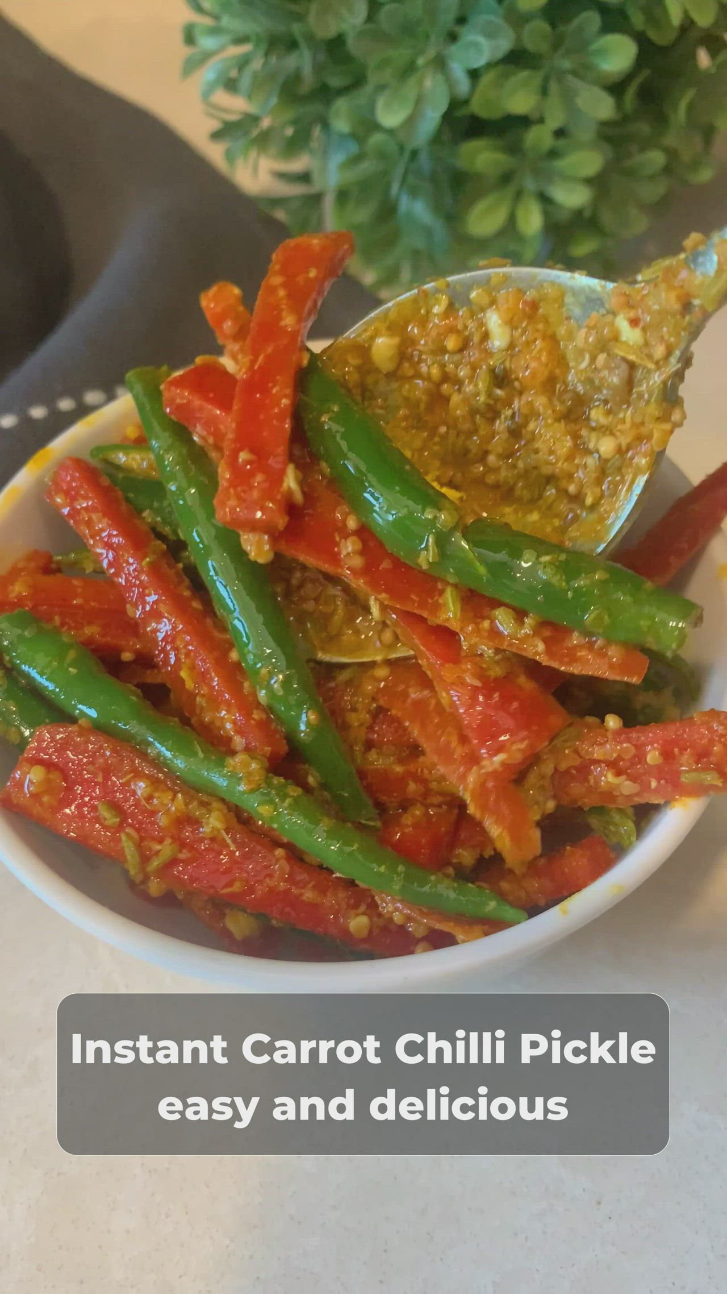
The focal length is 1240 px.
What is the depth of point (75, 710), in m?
0.191
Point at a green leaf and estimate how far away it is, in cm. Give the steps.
Position in the image: (426, 109)
Opposite edges: (413, 148), (440, 73)
Span in pixels = sqrt((440 - 413)^2 + (148 - 73)^2) = 80 px
True span: about 1.5 cm
Distance = focal length * true span / span in pixels = 1240 * 1.5 / 80 = 23.2 cm
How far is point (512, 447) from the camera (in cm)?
19.4
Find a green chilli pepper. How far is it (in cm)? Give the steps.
Position in the image: (247, 602)
Opposite edges: (131, 373), (356, 819)
Span in pixels = sqrt((356 - 131)^2 + (819 - 373)^2) = 500 px
True span: about 7.7 cm
Distance = focal length * true span / span in pixels = 1240 * 7.7 / 500 = 19.1 cm
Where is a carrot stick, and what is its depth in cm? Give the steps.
Position in the image: (380, 568)
Opposite edges: (163, 394), (636, 681)
Span in pixels = sqrt((636 - 163)^2 + (681 - 394)^2) = 553 px
True span: about 8.2 cm
Distance = focal length * true span / span in pixels = 1240 * 8.2 / 553 = 18.4 cm
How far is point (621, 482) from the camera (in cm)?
18.9
